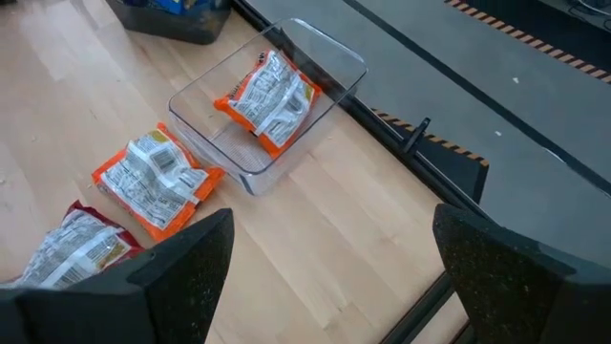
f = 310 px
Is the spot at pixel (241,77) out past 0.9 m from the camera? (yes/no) no
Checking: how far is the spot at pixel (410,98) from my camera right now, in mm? 1664
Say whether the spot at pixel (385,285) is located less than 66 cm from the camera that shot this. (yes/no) yes
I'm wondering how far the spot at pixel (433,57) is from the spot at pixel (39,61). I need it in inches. 73.0
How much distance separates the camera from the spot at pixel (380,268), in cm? 39.7
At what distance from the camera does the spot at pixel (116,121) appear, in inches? 18.5
